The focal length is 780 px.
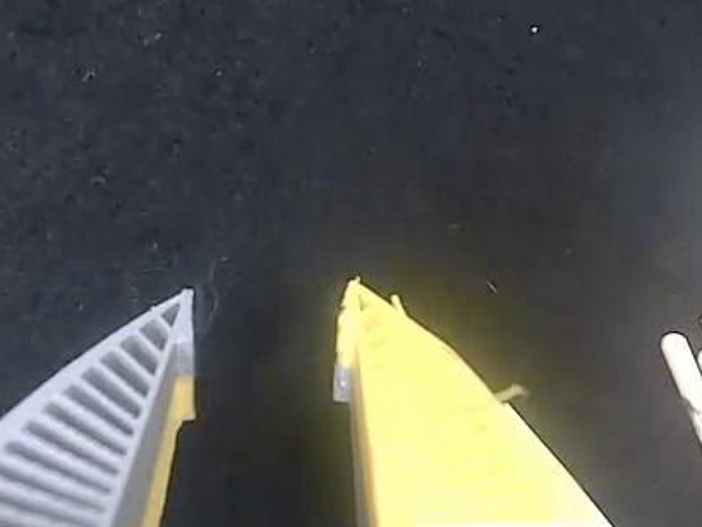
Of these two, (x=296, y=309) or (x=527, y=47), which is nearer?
(x=296, y=309)

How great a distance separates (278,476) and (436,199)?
6.5 centimetres

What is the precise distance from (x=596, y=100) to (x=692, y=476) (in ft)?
0.287

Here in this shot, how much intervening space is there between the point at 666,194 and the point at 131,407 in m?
0.138

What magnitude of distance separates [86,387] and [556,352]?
0.356 ft

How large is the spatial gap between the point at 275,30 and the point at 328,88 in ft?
0.054

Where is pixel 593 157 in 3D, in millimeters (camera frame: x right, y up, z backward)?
(55, 25, -183)

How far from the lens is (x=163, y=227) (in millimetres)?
149

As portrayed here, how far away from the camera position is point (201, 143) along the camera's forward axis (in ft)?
0.499

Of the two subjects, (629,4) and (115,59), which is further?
(629,4)

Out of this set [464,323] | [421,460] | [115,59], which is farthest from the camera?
[464,323]

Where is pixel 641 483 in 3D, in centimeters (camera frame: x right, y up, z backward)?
(6.3, -4.8, -18.3)

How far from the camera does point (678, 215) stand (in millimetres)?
190

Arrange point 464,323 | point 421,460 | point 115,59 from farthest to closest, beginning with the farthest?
point 464,323 > point 115,59 > point 421,460

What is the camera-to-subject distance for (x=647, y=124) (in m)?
0.189

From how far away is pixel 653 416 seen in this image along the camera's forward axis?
0.185 meters

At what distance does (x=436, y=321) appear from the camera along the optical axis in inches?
6.60

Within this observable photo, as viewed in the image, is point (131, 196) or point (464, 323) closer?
point (131, 196)

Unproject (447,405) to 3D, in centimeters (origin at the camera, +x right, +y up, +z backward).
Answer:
(1.3, -1.9, -11.0)

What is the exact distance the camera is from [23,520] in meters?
0.082

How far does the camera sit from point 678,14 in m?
0.193

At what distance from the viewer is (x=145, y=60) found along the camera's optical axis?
149 mm

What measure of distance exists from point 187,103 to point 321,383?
0.062 m
